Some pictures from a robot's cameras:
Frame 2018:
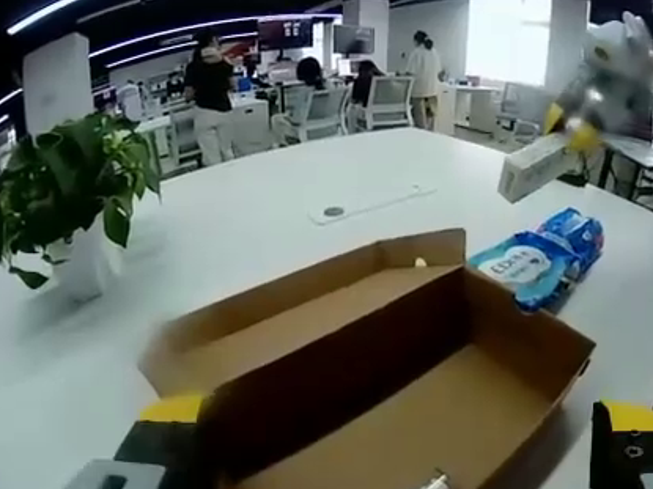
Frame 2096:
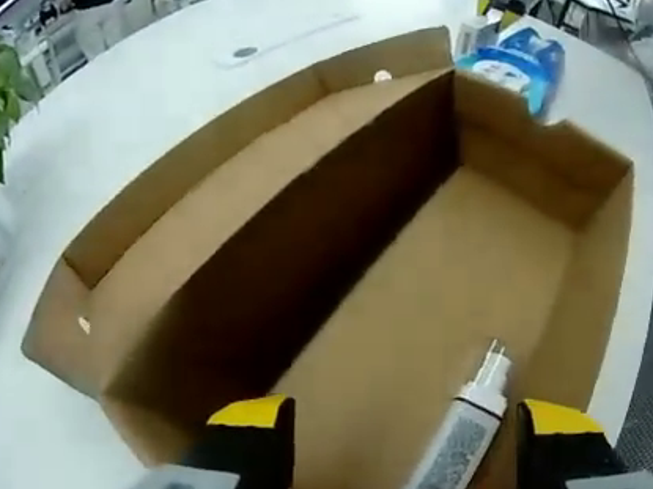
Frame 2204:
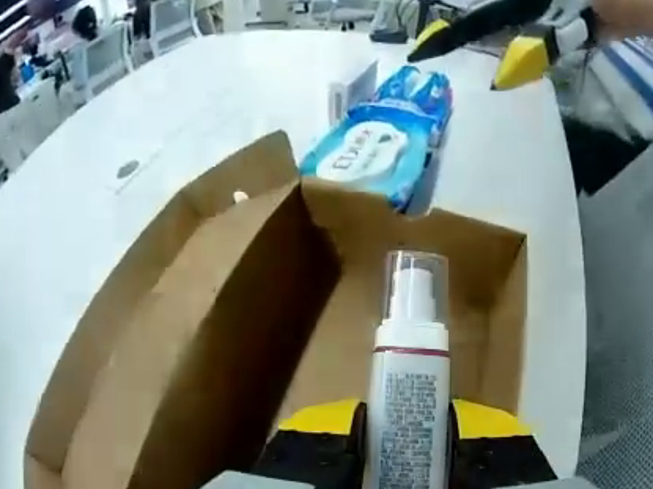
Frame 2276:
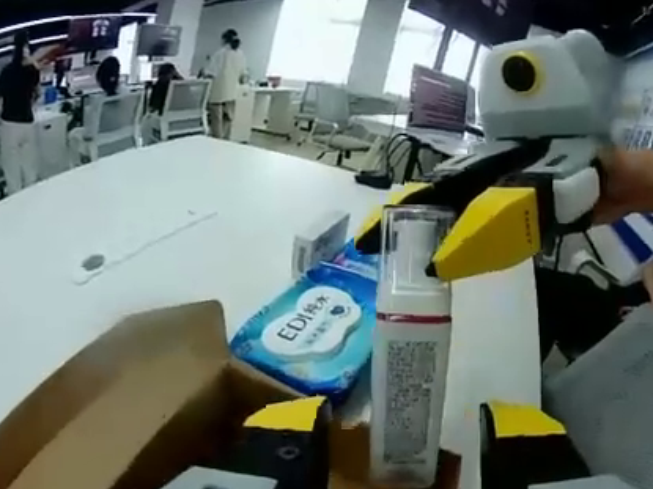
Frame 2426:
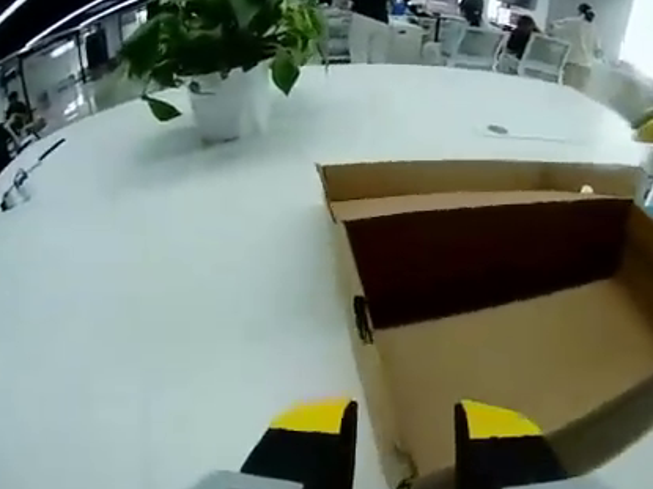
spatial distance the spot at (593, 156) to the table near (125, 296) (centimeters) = 78.0
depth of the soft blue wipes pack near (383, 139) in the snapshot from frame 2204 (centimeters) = 32.5
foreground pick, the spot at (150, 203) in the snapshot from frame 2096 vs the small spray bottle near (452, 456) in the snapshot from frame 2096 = small spray bottle near (452, 456) in the snapshot from frame 2096
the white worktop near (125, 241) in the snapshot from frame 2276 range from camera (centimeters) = 47.2
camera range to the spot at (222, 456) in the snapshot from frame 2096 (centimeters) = 7.5
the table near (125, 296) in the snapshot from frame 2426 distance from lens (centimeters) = 29.3
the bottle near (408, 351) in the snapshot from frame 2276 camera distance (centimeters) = 10.6
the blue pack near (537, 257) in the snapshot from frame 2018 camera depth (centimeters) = 37.1
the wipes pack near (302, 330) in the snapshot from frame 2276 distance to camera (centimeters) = 29.6
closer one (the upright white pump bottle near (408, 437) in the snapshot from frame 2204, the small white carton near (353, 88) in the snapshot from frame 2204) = upright white pump bottle
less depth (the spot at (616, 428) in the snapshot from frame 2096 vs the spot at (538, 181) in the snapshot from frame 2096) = spot at (616, 428) in the snapshot from frame 2096
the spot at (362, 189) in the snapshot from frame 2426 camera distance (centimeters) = 35.4
